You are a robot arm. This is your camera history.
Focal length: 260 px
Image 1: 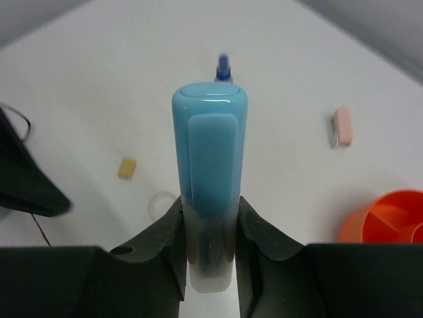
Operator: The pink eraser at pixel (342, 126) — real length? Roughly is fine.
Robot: Approximately 67 millimetres.
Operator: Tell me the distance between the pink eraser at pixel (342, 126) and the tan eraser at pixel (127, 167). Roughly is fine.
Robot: Somewhere around 365 millimetres.
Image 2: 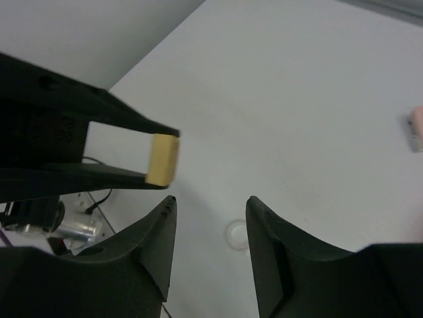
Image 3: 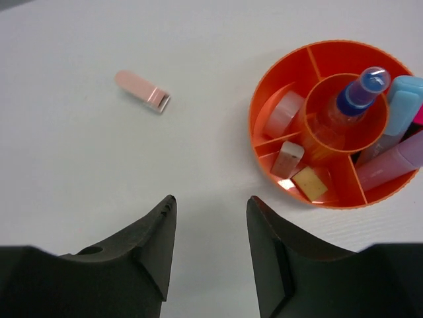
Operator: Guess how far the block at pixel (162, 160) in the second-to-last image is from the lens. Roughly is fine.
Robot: The depth is 167 millimetres.
